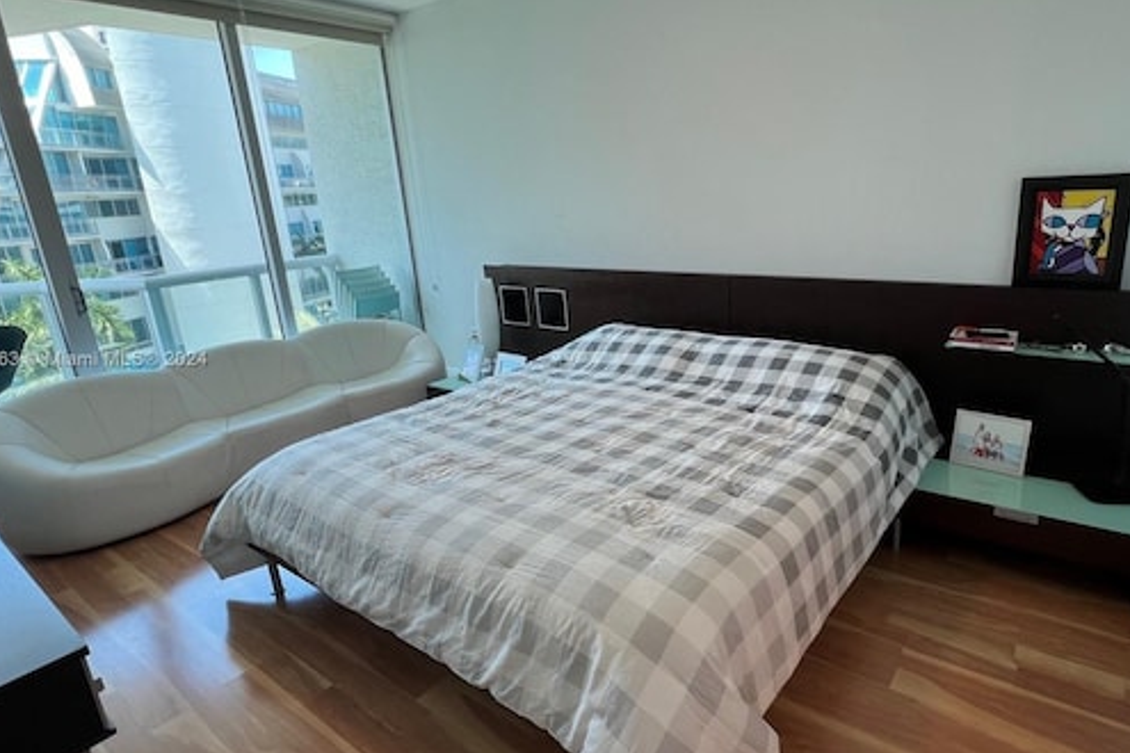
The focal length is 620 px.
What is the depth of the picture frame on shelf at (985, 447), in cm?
238.3
